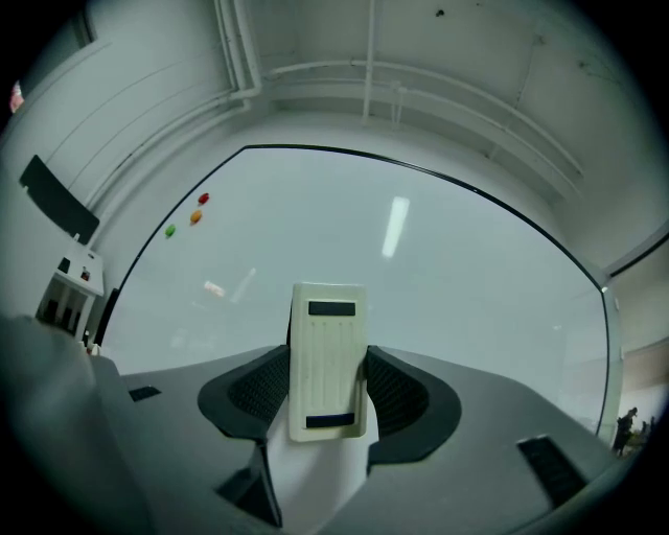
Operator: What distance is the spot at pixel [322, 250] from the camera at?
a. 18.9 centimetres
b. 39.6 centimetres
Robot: a.
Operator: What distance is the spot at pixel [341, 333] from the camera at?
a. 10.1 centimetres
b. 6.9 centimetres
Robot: a.
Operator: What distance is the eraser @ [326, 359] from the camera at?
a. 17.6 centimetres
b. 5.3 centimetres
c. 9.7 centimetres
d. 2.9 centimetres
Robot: c.
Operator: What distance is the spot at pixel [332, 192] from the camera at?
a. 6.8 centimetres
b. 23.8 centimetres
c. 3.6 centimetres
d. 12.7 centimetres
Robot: b.
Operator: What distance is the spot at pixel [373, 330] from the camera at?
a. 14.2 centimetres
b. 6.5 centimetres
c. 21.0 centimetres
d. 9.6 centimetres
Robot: a.
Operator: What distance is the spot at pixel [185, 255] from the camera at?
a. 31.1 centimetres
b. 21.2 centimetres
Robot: b.
